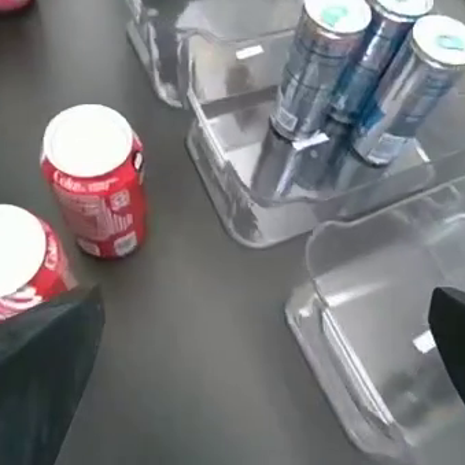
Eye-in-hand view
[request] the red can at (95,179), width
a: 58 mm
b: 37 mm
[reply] a
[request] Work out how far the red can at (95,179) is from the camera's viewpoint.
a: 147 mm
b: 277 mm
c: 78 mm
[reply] b
